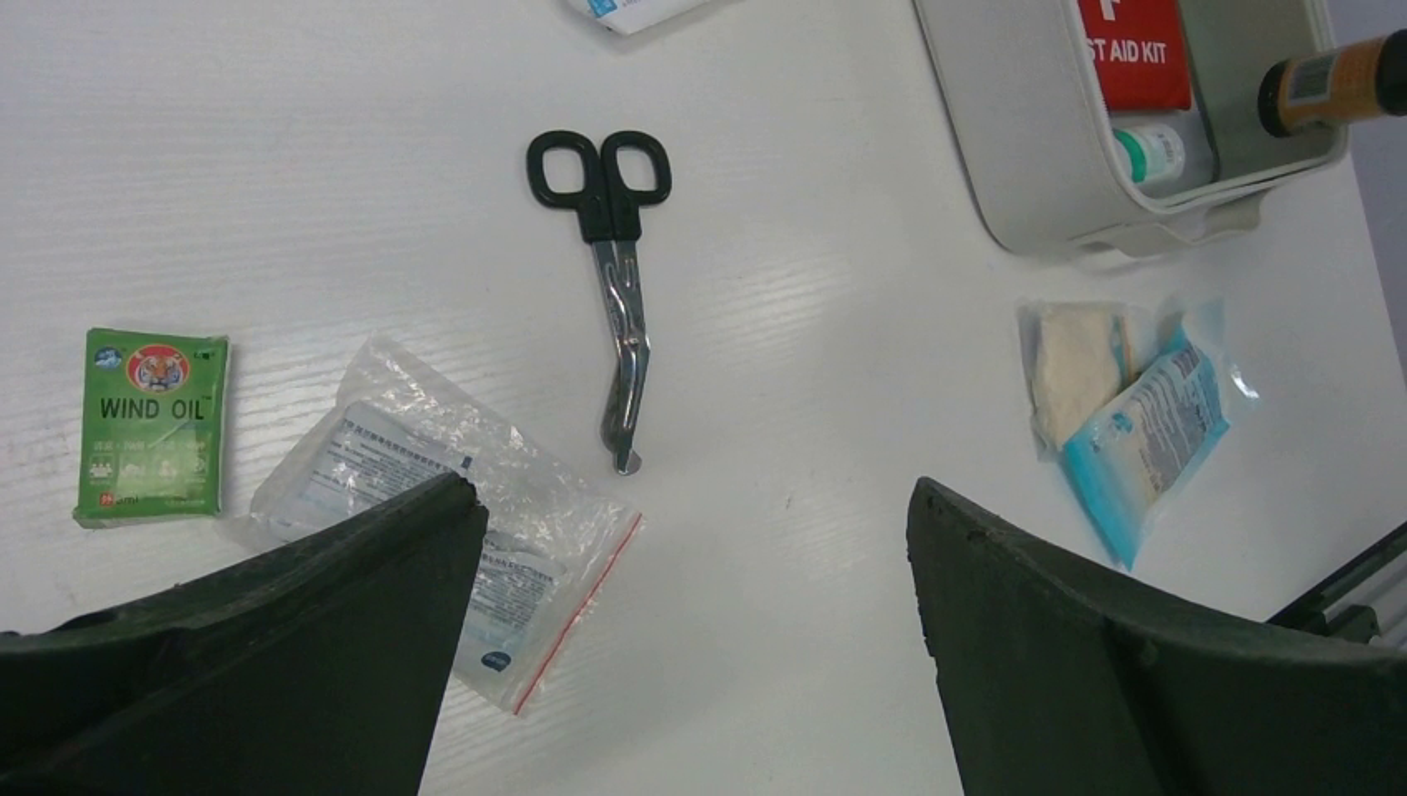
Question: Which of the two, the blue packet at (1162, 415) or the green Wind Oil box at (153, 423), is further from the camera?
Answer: The blue packet is farther.

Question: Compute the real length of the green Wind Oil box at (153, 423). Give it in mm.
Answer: I'd put the green Wind Oil box at (153, 423) at 56 millimetres.

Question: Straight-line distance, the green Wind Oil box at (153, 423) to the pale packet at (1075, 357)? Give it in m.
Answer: Just about 0.432 metres.

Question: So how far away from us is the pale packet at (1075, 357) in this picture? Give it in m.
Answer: 0.417 metres from the camera.

